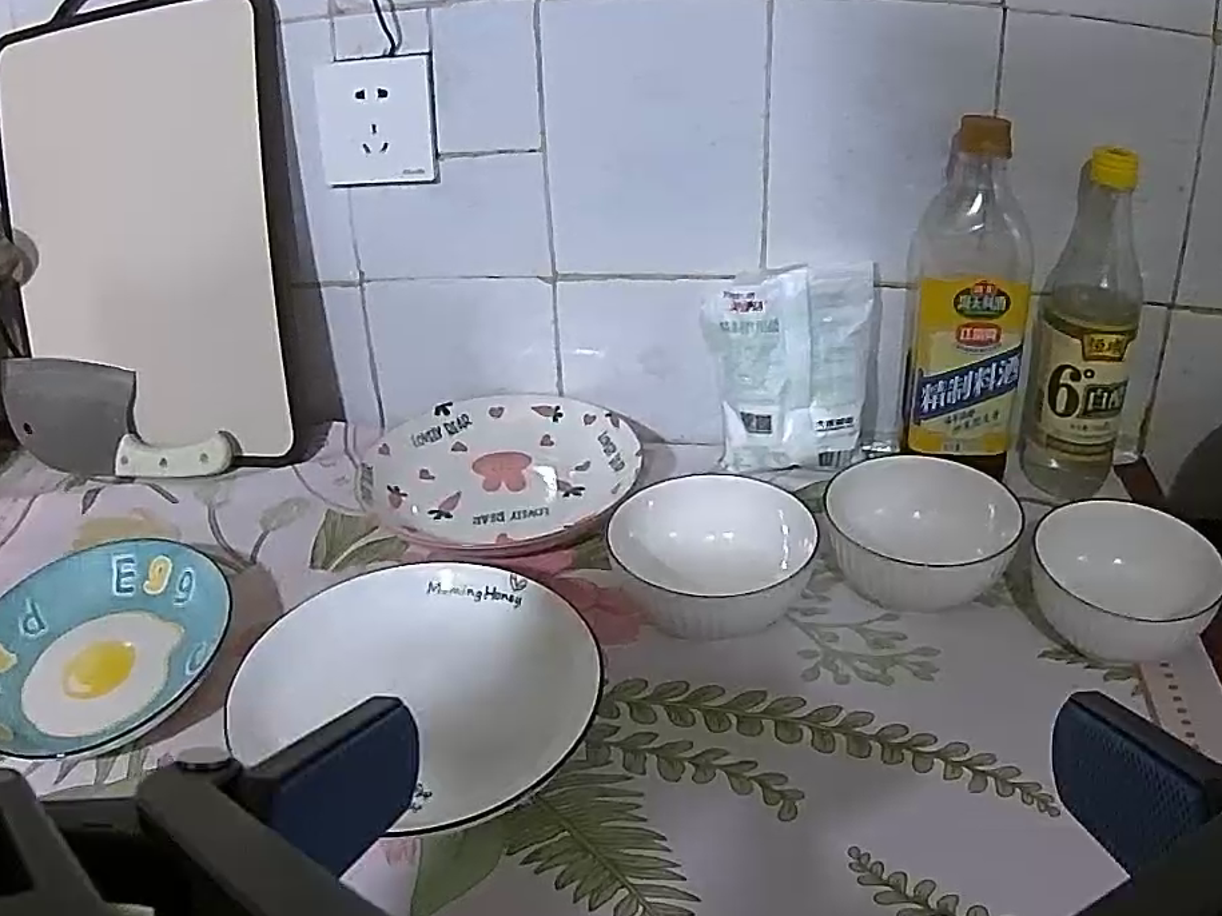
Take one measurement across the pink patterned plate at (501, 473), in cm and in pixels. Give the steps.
True span ~ 18.9 cm
Edge pixels: (374, 482), (638, 463)
Span in the image = sqrt((638 - 374)**2 + (482 - 463)**2) = 265 px
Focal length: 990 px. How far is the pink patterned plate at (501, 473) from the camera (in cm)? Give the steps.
Distance from the camera = focal length * true span / span in the image = 990 * 18.9 / 265 = 70.6 cm
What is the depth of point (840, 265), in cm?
67.4
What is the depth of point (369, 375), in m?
0.743
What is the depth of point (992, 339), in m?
0.635
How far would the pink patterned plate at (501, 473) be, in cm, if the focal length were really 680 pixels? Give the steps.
Distance from the camera = focal length * true span / span in the image = 680 * 18.9 / 265 = 48.5 cm
